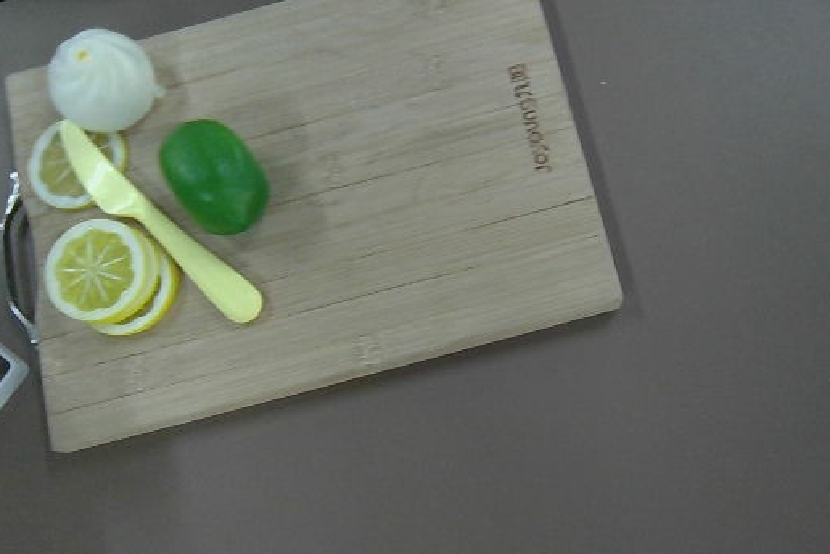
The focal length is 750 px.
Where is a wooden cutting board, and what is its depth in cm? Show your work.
Pixel: (430, 226)
Edge pixels: (242, 12), (339, 380)
Apparent span = √((339 - 242)² + (380 - 12)²) = 381 px
Physical span ≈ 22.4 cm
Distance = focal length × physical span / apparent span = 750 × 22.4 / 381 = 44.1 cm
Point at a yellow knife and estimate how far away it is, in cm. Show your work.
Pixel: (234, 295)
Edge pixels: (61, 141), (255, 317)
Apparent span = √((255 - 61)² + (317 - 141)²) = 262 px
Physical span ≈ 14.5 cm
Distance = focal length × physical span / apparent span = 750 × 14.5 / 262 = 41.5 cm
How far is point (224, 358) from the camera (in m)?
0.402
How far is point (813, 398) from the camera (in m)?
0.399
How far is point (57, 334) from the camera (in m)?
0.404
